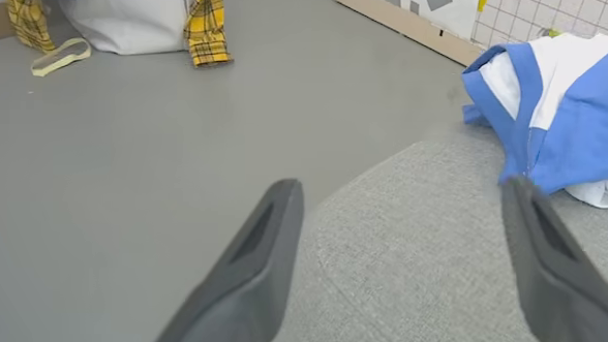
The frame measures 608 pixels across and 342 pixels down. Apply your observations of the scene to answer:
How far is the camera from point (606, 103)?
0.298 m

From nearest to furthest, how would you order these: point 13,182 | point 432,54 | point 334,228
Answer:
point 334,228
point 13,182
point 432,54

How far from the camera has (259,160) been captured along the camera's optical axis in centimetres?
98.4

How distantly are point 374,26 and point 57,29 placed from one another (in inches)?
33.42

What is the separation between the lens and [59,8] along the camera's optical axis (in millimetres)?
1363

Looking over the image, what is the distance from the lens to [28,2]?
1179 millimetres

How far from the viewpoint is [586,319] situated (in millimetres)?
69

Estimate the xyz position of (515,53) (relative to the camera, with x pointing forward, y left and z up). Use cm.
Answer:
(36.9, -16.3, 9.2)

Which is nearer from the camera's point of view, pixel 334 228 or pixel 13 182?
pixel 334 228

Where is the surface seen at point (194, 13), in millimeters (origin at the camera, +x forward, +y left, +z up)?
(1248, 256, 378)

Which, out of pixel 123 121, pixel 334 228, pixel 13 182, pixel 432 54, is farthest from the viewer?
pixel 432 54

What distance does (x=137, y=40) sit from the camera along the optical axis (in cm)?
125.2

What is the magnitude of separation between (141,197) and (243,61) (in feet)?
1.751

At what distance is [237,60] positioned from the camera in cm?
130.1

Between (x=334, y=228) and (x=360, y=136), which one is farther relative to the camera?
(x=360, y=136)

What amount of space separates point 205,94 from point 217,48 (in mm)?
135

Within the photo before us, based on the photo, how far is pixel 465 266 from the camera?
0.300 metres

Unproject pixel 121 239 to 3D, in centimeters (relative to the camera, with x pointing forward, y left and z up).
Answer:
(82.2, 27.4, -10.3)

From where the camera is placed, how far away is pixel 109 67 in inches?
49.03

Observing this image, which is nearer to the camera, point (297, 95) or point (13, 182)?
point (13, 182)

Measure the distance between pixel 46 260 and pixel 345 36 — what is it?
97.3 centimetres

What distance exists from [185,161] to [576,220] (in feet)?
2.527

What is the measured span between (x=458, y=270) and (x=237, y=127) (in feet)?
2.676
